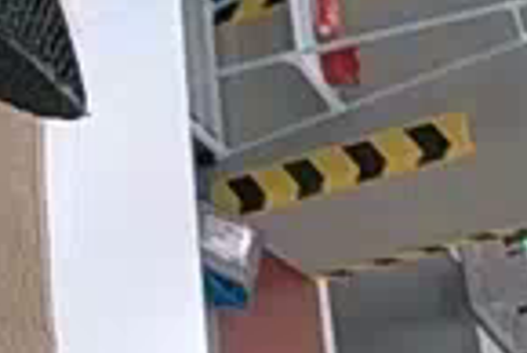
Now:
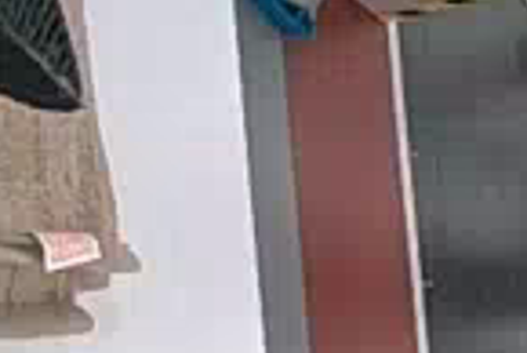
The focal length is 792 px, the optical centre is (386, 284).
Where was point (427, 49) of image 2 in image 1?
[356, 304]
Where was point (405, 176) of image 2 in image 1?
out of view
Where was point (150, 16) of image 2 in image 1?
out of view
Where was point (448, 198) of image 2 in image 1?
out of view
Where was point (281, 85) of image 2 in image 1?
out of view
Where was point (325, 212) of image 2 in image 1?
out of view
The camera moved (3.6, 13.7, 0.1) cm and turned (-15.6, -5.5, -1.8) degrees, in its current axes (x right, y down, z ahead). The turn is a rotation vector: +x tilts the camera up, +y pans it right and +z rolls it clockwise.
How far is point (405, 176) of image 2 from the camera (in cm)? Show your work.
Same point in image 1: out of view, so can't triangulate
Estimated depth ≈ 313.4 cm
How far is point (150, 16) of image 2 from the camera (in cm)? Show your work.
Same point in image 1: out of view, so can't triangulate
Estimated depth ≈ 40.1 cm
